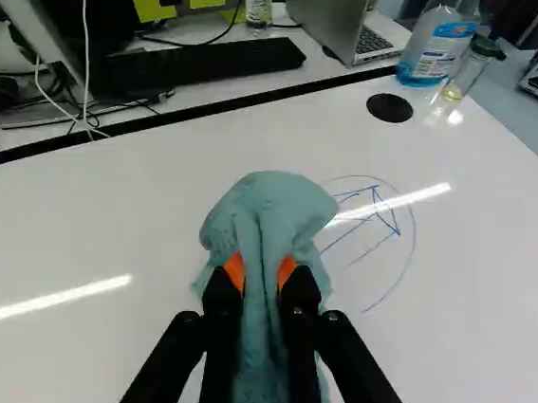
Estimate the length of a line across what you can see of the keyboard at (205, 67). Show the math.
True span ~ 43.0 cm
Edges: (94, 80), (305, 56)
Span in the image = sqrt((305 - 94)**2 + (80 - 56)**2) = 212 px
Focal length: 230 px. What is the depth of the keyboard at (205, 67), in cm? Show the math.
Depth = focal length * true span / span in the image = 230 * 43.0 / 212 = 46.7 cm
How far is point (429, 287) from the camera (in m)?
0.289
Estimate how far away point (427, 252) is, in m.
0.311
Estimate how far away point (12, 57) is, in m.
0.434
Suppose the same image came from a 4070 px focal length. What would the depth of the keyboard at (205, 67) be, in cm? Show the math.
Depth = focal length * true span / span in the image = 4070 * 43.0 / 212 = 825.5 cm
